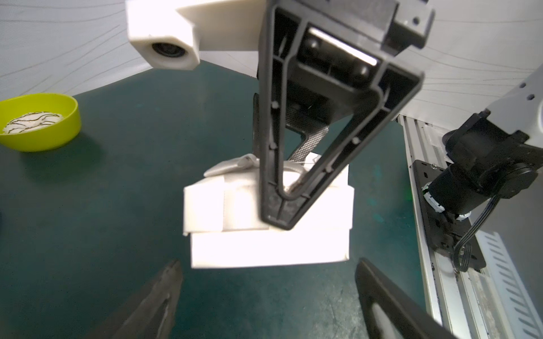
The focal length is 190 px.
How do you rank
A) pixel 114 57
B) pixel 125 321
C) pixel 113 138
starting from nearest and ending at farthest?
pixel 125 321 < pixel 113 138 < pixel 114 57

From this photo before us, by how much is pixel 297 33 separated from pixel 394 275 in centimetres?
29.3

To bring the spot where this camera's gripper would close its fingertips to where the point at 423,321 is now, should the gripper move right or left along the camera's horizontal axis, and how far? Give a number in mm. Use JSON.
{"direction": "right", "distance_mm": 48}

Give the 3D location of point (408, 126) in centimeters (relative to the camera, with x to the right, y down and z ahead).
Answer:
(38.5, -9.5, 52.2)

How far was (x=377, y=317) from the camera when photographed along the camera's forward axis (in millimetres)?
81

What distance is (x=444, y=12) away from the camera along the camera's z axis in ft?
1.36

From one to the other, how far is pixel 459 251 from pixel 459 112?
0.42 m

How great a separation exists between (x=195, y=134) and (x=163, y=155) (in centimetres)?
7.5

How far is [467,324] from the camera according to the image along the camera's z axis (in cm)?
21.8

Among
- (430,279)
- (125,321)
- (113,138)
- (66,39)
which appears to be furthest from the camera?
(66,39)

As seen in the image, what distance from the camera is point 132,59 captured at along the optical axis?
0.54m

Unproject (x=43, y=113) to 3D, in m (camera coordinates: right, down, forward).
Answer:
(-0.376, -0.078, 0.316)

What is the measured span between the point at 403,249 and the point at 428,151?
29.6 centimetres

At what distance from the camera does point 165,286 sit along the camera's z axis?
8.0 centimetres

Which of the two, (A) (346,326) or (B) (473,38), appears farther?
(B) (473,38)

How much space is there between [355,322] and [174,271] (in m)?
0.21

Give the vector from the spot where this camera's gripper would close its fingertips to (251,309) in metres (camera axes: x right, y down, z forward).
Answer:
(-0.018, 0.095, 0.107)

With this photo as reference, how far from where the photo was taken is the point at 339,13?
74 millimetres

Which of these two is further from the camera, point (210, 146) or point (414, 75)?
point (210, 146)

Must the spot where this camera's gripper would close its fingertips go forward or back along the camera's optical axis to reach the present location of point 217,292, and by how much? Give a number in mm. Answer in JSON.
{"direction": "forward", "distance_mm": 113}

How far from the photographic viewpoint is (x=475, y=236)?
0.29 metres

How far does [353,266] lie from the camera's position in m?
0.25

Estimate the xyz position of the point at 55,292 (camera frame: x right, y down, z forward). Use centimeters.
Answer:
(-21.6, 12.3, 19.2)

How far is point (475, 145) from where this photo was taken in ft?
0.82

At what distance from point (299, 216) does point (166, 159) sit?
316 millimetres

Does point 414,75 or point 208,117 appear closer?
point 414,75

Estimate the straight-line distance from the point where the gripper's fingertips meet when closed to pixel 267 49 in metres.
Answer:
0.10
